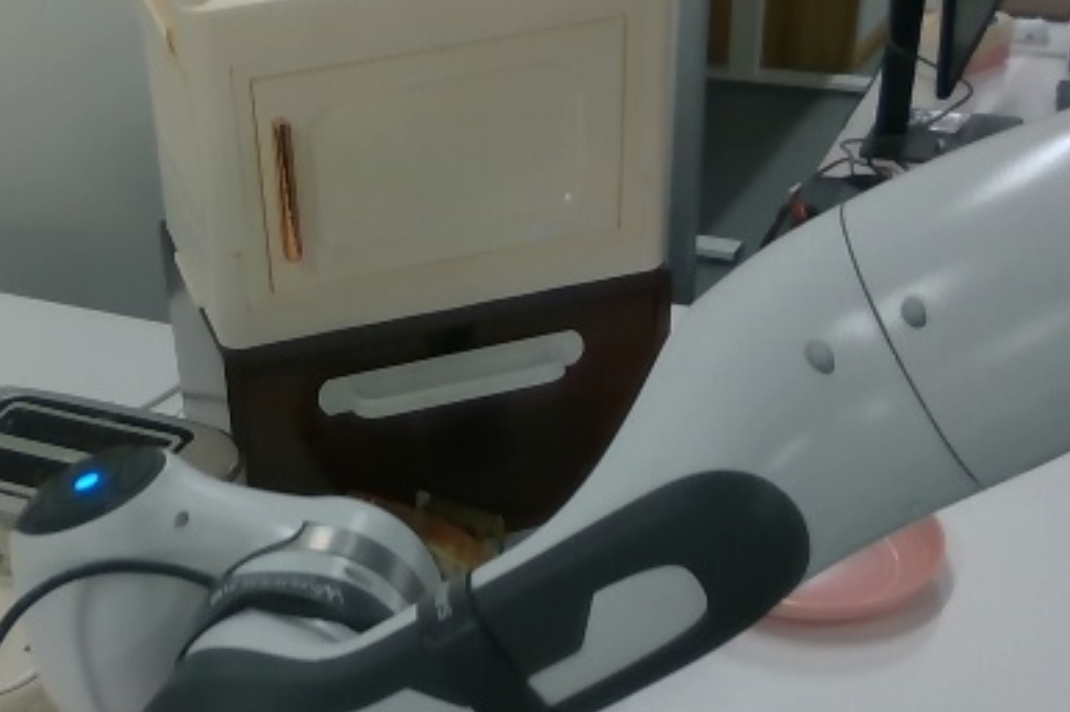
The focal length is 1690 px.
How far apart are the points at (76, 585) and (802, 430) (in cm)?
28.9
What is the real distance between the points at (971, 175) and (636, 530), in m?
0.156
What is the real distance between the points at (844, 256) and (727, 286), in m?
0.047
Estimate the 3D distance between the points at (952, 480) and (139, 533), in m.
0.302
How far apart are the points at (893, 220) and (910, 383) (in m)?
0.053
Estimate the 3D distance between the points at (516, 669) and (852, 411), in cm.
13.7
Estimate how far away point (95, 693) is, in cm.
69.9
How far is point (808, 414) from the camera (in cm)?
54.7
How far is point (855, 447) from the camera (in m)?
0.548
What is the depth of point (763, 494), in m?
0.545
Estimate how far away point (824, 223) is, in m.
0.574
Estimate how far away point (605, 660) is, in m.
0.564
